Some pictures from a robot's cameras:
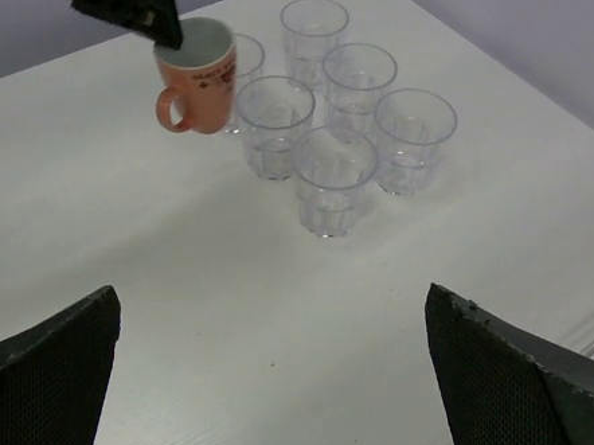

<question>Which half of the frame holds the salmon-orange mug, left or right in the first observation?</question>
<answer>left</answer>
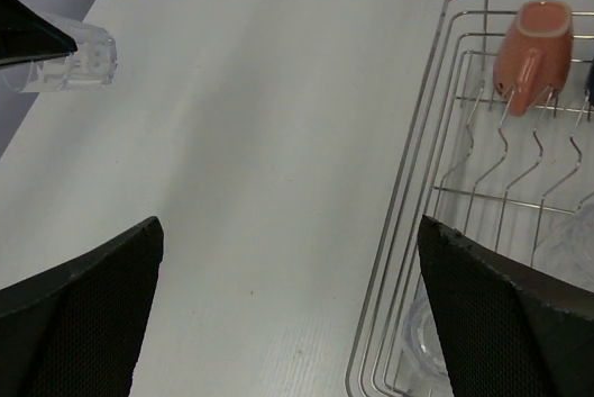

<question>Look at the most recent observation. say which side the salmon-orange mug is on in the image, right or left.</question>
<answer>right</answer>
